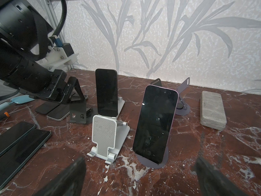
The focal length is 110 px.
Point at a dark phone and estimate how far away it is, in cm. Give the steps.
Position in the image: (155, 124)
Edges: (146, 158), (163, 87)
Apparent span = √((163 - 146)² + (158 - 87)²) = 73 px
Actual span ≈ 14.3 cm
Distance from the camera = focal length × actual span / apparent span = 110 × 14.3 / 73 = 21.5 cm
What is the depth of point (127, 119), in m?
0.384
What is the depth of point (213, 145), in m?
0.302
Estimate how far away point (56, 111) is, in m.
0.415
